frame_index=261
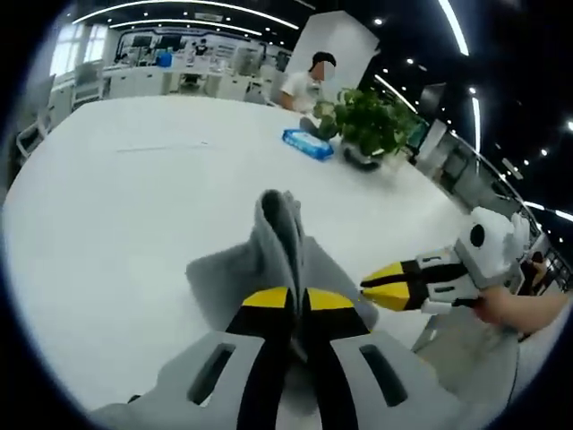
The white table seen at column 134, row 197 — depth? 23 cm
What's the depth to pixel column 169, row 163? 32 cm
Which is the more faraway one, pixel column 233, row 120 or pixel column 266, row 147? Pixel column 233, row 120
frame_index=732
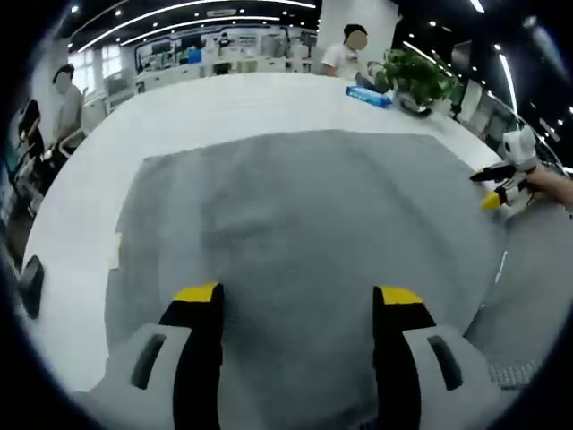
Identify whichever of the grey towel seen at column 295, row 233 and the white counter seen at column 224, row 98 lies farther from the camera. The white counter
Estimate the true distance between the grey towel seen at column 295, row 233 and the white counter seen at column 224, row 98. 46 cm
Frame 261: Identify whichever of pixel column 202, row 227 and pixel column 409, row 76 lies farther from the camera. Pixel column 409, row 76
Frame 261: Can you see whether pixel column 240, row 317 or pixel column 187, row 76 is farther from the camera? Pixel column 187, row 76
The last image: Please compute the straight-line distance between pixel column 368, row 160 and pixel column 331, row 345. 25 cm
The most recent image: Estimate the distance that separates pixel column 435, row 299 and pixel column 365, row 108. 56 cm
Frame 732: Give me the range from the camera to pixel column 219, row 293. 10 cm
